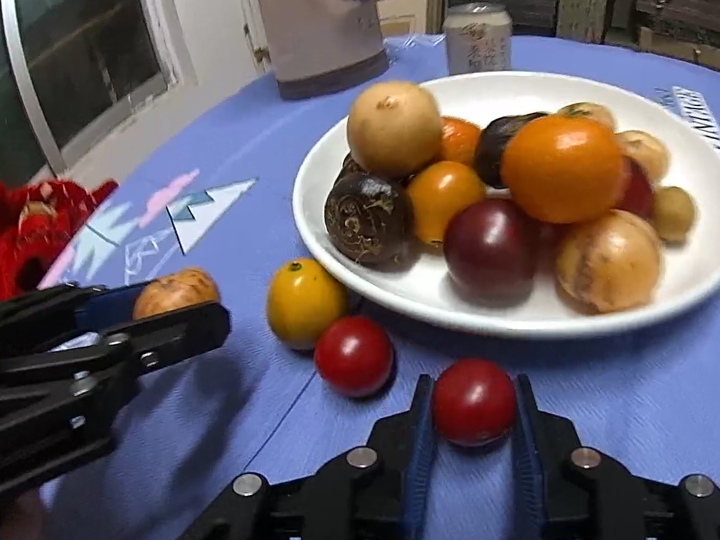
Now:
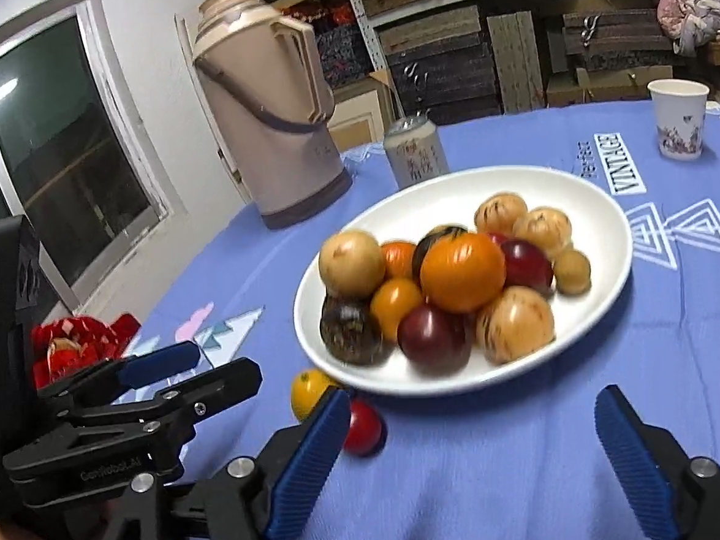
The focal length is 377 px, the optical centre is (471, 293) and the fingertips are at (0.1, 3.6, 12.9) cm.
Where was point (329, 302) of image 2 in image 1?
[349, 172]
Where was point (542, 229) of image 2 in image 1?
[644, 154]
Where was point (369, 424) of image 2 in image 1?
[377, 355]
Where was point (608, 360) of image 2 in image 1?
[704, 337]
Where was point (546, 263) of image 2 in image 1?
[649, 195]
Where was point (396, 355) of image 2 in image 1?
[423, 264]
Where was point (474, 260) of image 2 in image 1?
[592, 153]
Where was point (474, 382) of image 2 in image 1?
[545, 328]
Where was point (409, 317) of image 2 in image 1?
[466, 214]
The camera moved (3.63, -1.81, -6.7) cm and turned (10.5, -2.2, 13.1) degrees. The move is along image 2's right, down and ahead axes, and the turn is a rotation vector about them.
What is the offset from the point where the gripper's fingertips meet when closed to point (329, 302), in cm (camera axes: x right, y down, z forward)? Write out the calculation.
Match in image 1: (349, 172)
Lens distortion: too large to triangulate
Estimated depth ≈ 25.0 cm
Right of the camera ≈ -9.9 cm
Down from the camera ≈ 0.6 cm
Offset = (right, down, depth) - fingertips = (-9.9, 0.6, 25.0) - (0.1, 3.6, 12.9) = (-10.0, -3.0, 12.1) cm
Between the fingers? no
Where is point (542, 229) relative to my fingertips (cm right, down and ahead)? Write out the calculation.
Match in image 1: (644, 154)
Lens distortion: too large to triangulate
Estimated depth ≈ 26.1 cm
Right of the camera ≈ 5.0 cm
Down from the camera ≈ -4.6 cm
Offset = (right, down, depth) - fingertips = (5.0, -4.6, 26.1) - (0.1, 3.6, 12.9) = (4.9, -8.2, 13.2) cm
Between the fingers? no
